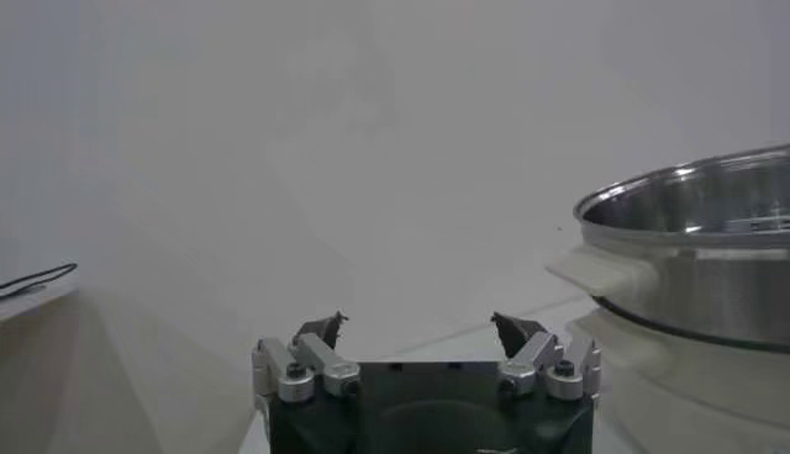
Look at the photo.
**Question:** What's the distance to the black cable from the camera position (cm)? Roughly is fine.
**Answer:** 56 centimeters

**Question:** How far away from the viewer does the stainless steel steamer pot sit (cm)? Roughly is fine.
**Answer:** 26 centimeters

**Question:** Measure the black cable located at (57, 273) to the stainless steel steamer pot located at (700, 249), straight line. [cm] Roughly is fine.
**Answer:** 73 centimeters

